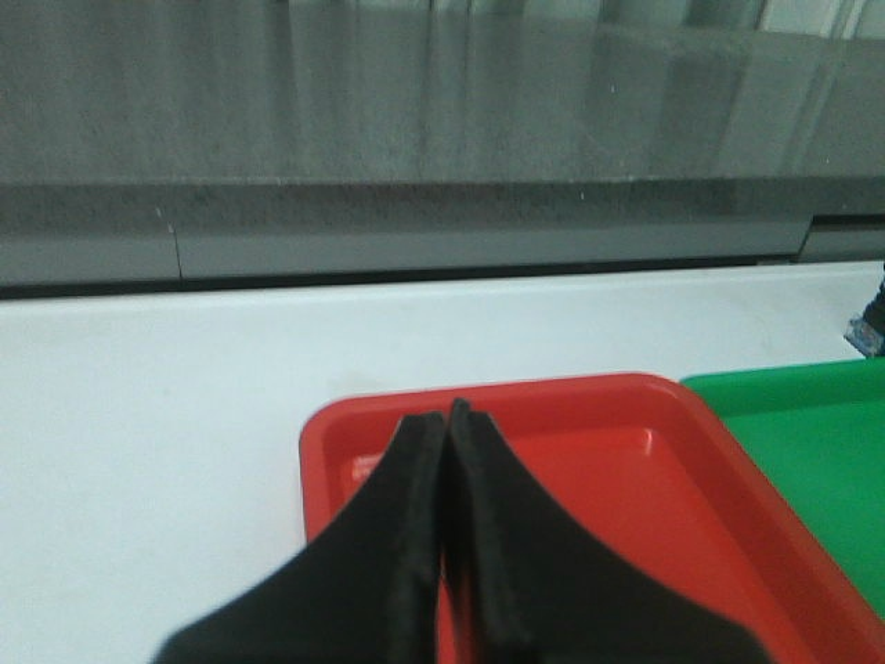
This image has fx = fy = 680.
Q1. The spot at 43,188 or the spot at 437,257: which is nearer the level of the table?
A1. the spot at 437,257

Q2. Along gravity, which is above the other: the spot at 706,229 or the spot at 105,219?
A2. the spot at 105,219

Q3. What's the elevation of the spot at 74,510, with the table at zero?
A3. 0 mm

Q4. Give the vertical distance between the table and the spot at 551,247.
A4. 24 mm

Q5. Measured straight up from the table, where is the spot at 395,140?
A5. 100 mm

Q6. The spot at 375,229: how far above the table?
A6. 52 mm

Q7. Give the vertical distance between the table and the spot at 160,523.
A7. 0 mm

